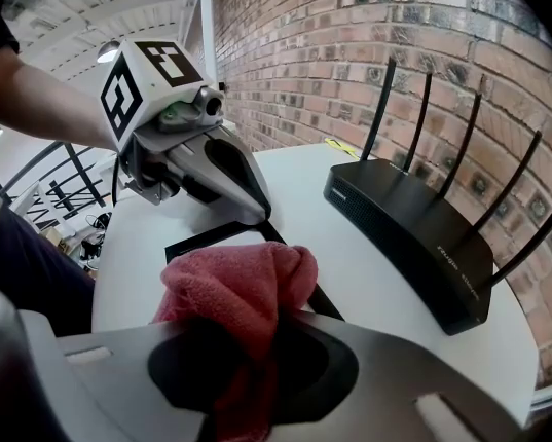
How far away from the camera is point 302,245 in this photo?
16.4cm

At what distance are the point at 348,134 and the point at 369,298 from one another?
48.1 cm

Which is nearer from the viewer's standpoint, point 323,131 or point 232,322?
point 232,322

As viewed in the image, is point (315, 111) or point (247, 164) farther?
point (315, 111)

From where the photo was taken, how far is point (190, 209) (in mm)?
193

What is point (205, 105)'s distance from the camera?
0.112 metres

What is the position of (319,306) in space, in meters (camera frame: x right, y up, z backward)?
(0.036, -0.069, -0.114)

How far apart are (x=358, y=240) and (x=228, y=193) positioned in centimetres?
15.4

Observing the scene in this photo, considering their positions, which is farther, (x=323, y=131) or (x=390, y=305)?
(x=323, y=131)

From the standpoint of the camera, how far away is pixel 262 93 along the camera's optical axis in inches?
29.08

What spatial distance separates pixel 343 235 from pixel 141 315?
22.6 cm

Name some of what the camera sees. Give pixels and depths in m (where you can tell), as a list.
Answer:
- brick wall (342, 53)
- red cloth (241, 281): 0.086 m

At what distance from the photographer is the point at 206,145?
0.125 m

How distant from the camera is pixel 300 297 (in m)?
0.101

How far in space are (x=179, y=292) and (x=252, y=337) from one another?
1.87 inches

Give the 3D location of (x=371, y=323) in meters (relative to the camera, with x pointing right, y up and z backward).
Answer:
(0.085, -0.087, -0.110)

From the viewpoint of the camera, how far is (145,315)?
0.309 ft

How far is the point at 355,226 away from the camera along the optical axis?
0.191 m
